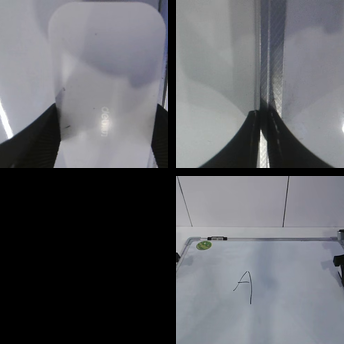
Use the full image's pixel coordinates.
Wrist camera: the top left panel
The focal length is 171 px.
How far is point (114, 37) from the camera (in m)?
0.089
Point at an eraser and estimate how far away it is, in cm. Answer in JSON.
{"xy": [106, 70], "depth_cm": 9.5}
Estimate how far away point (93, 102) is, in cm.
10.2
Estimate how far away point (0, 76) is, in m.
0.138
